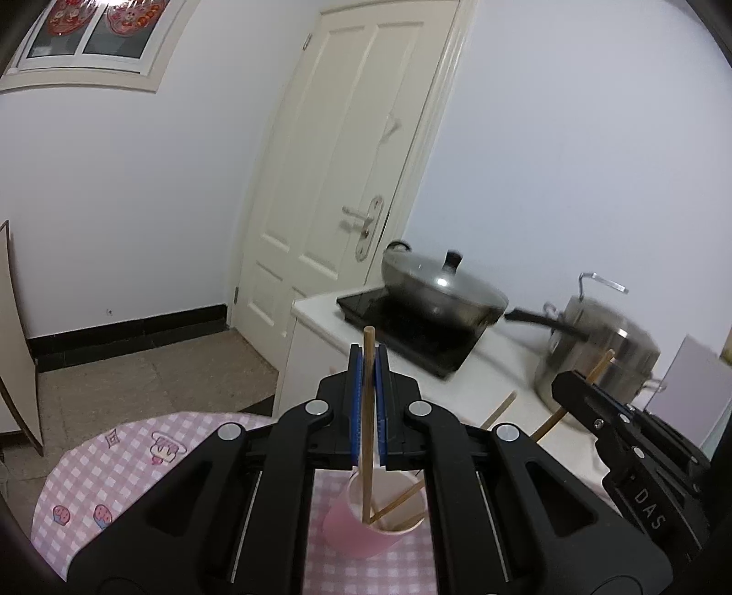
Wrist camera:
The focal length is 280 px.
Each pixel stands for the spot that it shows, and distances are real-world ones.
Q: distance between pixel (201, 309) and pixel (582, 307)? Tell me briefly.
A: About 1.82 m apart.
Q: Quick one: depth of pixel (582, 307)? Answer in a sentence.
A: It's roughly 0.46 m from the lens.
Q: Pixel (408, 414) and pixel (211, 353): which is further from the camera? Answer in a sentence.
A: I think pixel (211, 353).
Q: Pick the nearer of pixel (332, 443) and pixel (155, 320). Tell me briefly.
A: Going with pixel (332, 443).
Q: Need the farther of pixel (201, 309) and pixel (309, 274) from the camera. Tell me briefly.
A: Pixel (201, 309), by depth.
